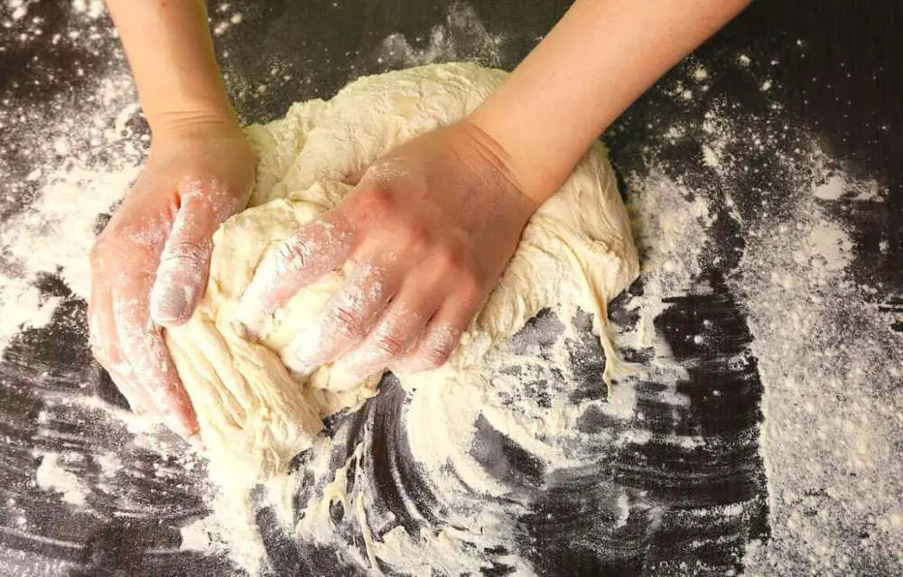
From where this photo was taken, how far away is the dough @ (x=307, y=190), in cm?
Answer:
Looks like 42.9 cm.
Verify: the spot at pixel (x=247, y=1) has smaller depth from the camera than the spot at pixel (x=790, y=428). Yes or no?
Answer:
no
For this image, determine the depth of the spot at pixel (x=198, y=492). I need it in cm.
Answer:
Estimated at 44.9 cm.
